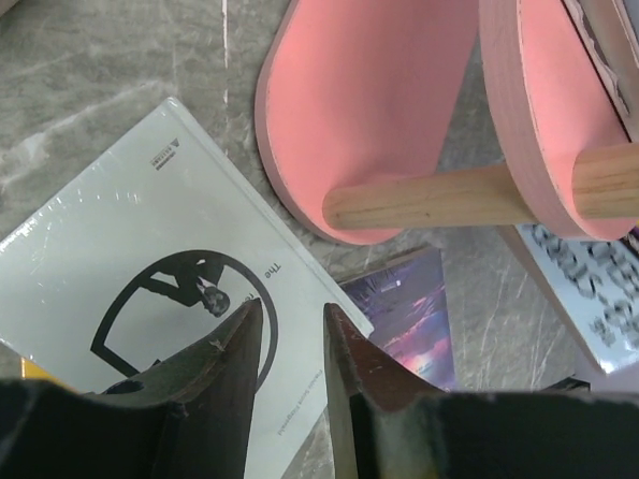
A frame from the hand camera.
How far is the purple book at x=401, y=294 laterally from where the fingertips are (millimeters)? Right 87 mm.
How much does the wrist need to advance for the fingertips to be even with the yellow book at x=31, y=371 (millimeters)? 10 mm.
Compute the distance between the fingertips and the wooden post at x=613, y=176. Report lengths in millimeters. 135 mm.
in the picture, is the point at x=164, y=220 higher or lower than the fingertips Higher.
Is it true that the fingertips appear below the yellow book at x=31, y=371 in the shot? No.
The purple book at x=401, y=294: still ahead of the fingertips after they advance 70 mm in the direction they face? Yes.
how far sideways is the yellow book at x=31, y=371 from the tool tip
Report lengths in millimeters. Left 137 mm.
